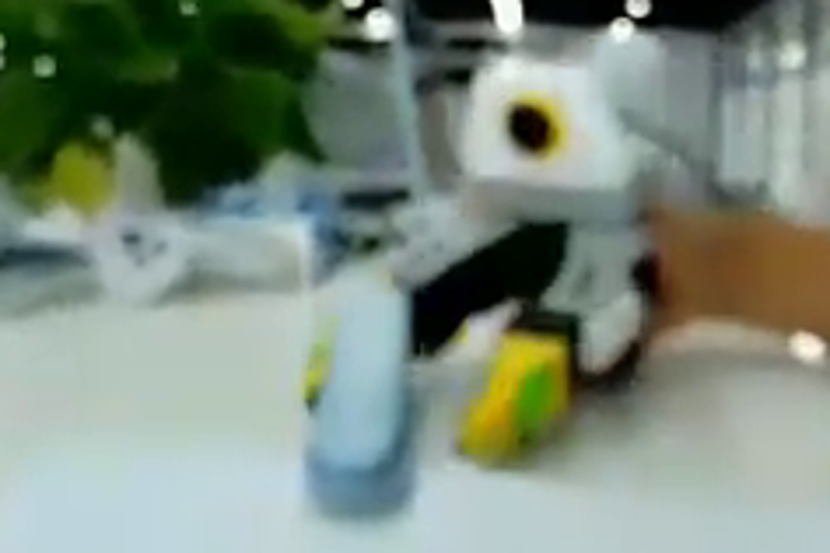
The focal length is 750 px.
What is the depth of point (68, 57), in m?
0.470
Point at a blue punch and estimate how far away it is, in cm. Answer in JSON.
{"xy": [358, 463], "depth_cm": 19.2}
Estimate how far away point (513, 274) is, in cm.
30.8
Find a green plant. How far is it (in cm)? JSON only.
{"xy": [190, 61], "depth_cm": 47.5}
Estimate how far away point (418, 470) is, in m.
0.239
